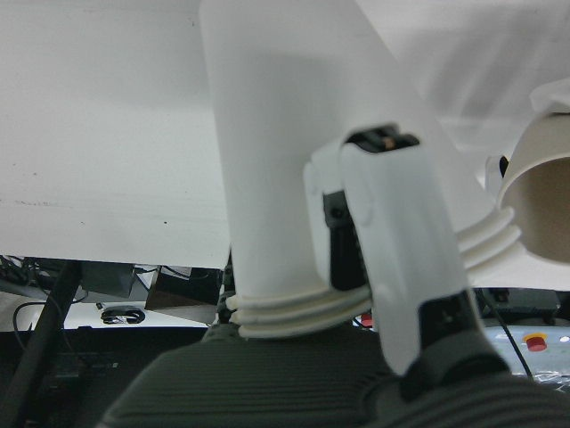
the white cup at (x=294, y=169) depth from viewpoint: 15.0 cm
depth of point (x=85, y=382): 67.4 cm
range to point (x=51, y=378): 68.9 cm
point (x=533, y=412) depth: 6.5 cm
